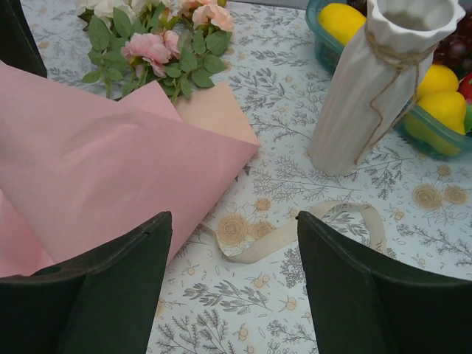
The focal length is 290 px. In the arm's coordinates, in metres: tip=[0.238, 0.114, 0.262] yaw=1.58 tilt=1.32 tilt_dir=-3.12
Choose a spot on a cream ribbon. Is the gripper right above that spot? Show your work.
Cream ribbon: pixel (281, 237)
Going straight down, the gripper lands at: (244, 277)
Error right in the image: about 0.050 m
Error up in the image: about 0.053 m
Image right, in the arm's axes = (cos(yaw), sin(yaw)) = (cos(1.58), sin(1.58)) = (-0.009, 1.000)
Image up, in the arm's axes = (-sin(yaw), cos(yaw)) = (-1.000, -0.009)
Move = error right * image right + error up * image up = 0.050 * (-0.009, 1.000) + 0.053 * (-1.000, -0.009) = (-0.053, 0.050) m
New position = tip + move = (0.238, 0.114) + (-0.053, 0.050) = (0.185, 0.164) m
Length of the move = sqrt((-0.053)^2 + 0.050^2) = 0.073 m
Lined up (within 0.02 m)? 0.073 >= 0.02, so no
